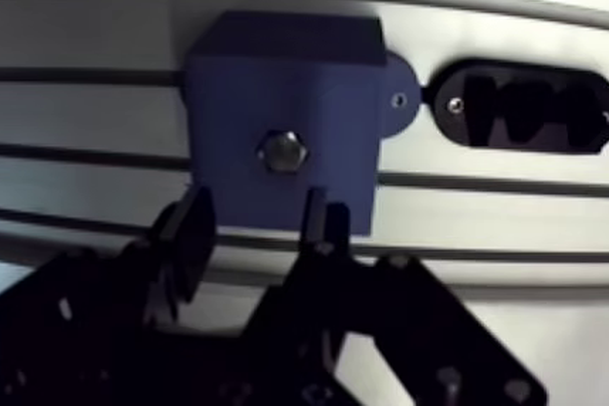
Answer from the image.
**What width must the gripper clear to close on the screw at (x=284, y=152)?**
1.8 centimetres

**quick check: the black oval holder or the screw at (x=284, y=152) closer to cam?
A. the screw B. the black oval holder**
A. the screw

